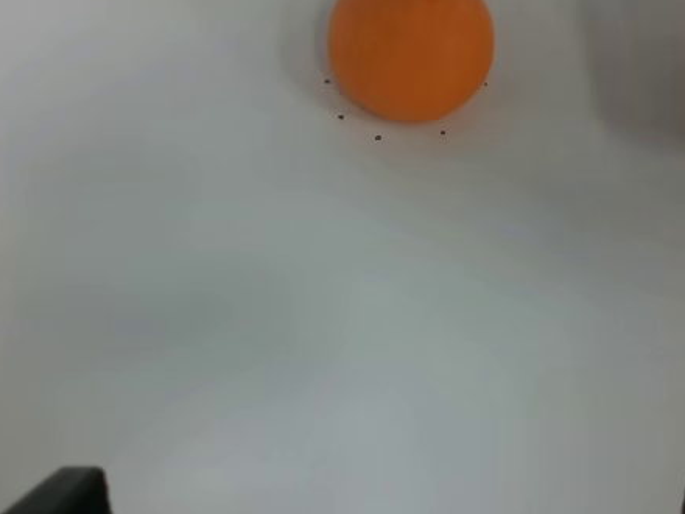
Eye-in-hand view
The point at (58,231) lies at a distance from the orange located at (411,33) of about 0.193 m.
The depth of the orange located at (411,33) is 0.452 m.
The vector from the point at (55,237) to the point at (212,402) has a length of 0.119 m.
